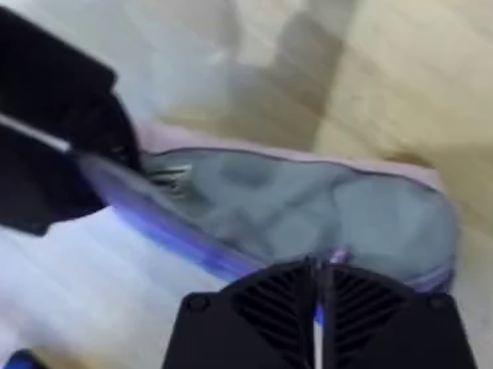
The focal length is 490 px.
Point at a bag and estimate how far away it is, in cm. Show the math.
Pixel: (245, 205)
Endpoints: (94, 186), (457, 244)
Span in pixels = √((457 − 94)² + (244 − 186)²) = 368 px
True span ≈ 18.4 cm
Distance = focal length × true span / span in pixels = 490 × 18.4 / 368 = 24.5 cm
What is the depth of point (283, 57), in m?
0.297
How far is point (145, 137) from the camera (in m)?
0.295
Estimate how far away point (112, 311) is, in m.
0.349
